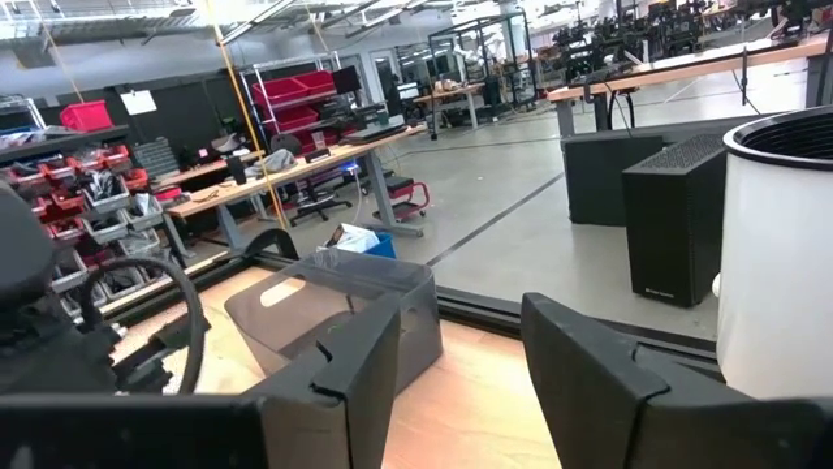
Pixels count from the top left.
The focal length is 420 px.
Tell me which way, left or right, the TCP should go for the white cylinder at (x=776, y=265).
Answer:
Right
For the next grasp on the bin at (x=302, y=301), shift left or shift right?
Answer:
Left
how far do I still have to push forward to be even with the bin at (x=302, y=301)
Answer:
About 331 millimeters
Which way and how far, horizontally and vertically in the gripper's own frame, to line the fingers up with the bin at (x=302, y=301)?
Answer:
145 millimeters left and 182 millimeters down
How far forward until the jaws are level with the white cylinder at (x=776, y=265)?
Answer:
About 17 millimeters
